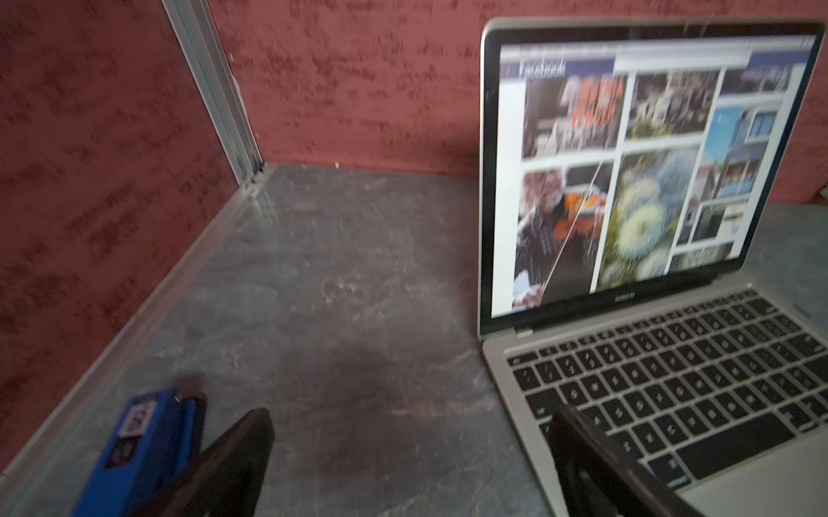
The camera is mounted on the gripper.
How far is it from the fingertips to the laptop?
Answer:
About 0.248 m
